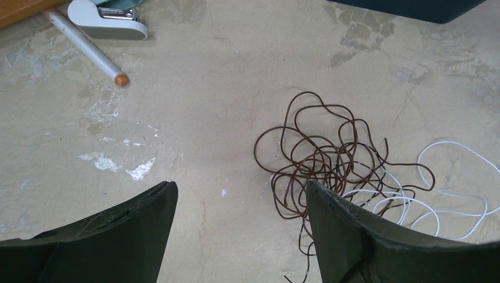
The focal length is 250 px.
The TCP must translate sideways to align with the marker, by 19 cm to the left.
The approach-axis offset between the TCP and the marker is 17 cm.
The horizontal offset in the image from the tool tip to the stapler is 13 cm to the left.
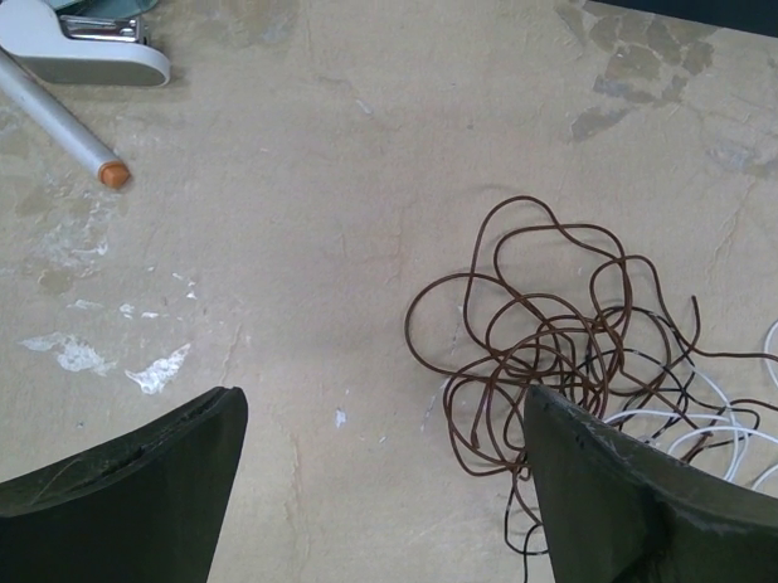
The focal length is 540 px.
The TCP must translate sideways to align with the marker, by 16 cm to the left.
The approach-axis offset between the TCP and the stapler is 15 cm.
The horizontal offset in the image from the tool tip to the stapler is 13 cm to the left.
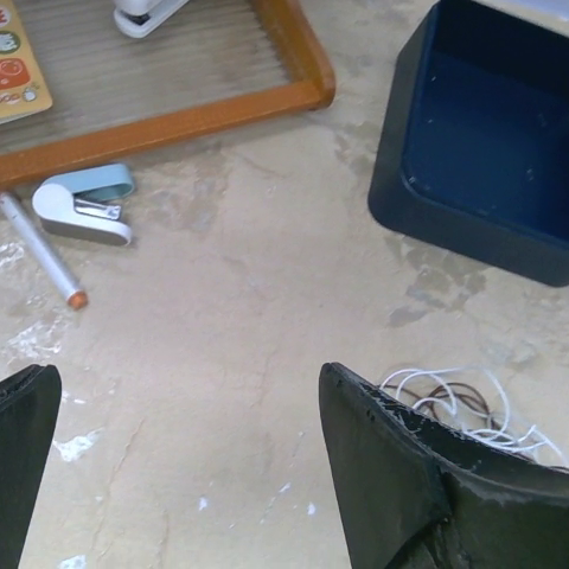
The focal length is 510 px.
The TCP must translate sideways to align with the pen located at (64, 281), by 9 cm to the left.
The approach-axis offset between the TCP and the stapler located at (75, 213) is 18 cm.
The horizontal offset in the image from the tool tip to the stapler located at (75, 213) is 8 cm to the left.
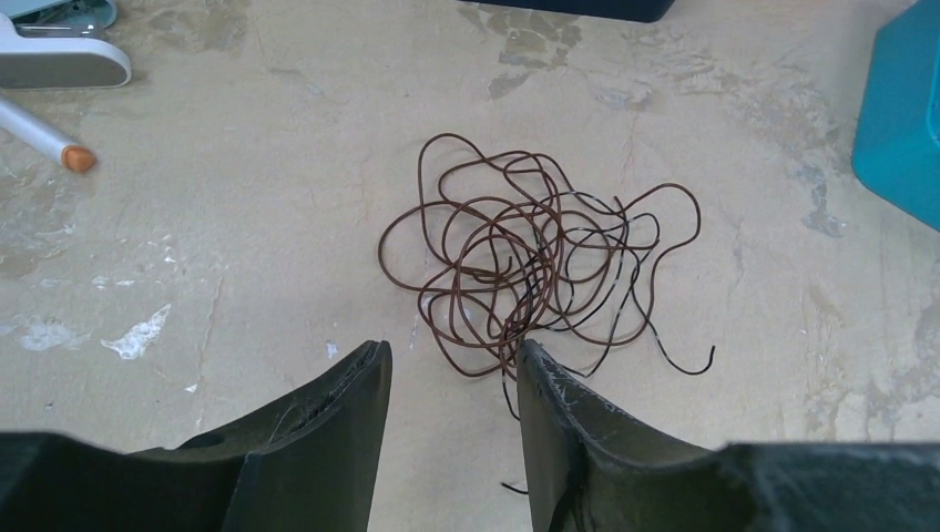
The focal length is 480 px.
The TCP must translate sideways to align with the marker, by 20 cm to the left.
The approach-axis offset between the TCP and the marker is 12 cm.
